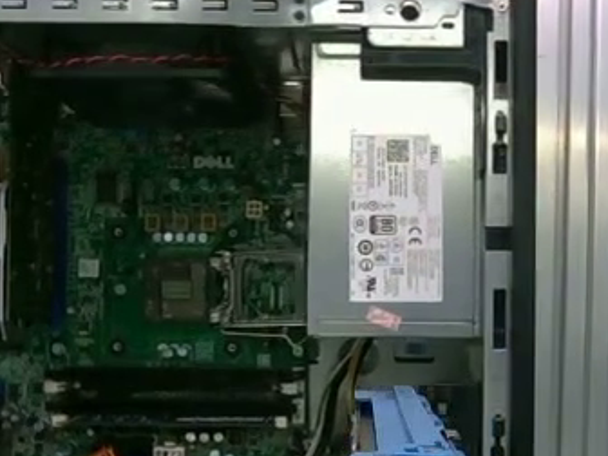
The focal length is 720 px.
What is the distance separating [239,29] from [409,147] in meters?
0.09

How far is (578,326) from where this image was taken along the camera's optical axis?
0.47m

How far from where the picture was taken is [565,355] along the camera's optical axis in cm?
47.3

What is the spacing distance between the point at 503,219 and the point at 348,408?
0.20 metres

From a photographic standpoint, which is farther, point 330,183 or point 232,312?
point 232,312

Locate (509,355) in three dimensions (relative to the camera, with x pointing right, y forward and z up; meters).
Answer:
(0.091, 0.309, -0.056)

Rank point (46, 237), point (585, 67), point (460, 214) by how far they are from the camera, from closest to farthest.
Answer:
point (460, 214) < point (46, 237) < point (585, 67)

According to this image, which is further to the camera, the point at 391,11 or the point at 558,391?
the point at 558,391

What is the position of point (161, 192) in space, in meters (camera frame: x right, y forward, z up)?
(-0.092, 0.485, 0.022)

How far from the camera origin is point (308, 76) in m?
0.35

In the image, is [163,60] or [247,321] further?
[247,321]

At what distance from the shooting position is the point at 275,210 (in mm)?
478

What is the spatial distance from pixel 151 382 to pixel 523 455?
0.25m

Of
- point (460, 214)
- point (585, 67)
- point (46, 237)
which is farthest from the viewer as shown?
point (585, 67)

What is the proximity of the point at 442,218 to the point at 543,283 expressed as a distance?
7.29 inches

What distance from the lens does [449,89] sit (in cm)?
33.6

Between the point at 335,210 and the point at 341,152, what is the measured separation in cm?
2.7

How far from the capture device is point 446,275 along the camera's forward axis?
0.33 meters

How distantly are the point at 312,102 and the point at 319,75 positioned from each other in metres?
0.01

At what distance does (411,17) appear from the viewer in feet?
1.08

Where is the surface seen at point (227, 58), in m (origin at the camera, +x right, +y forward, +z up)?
(-0.035, 0.353, 0.079)

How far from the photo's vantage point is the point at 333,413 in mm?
463

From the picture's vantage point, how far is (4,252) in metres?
0.41
